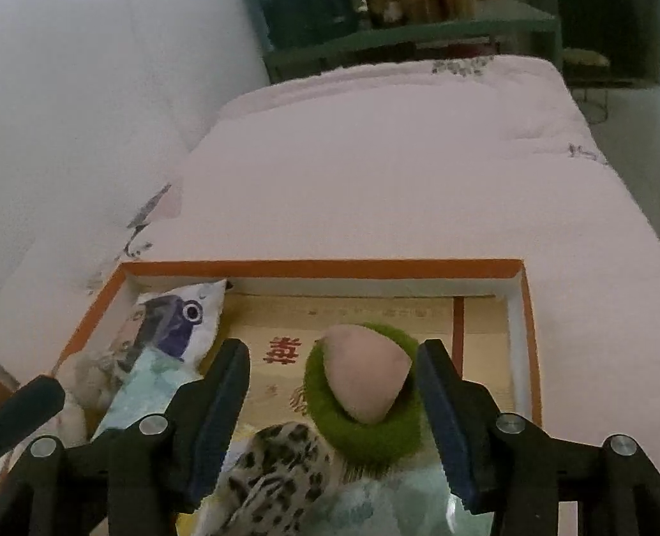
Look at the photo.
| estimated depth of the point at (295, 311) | 25.5 centimetres |
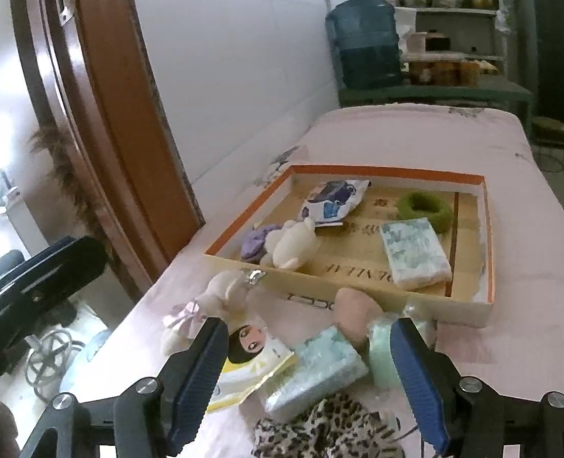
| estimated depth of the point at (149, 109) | 36.7 centimetres |
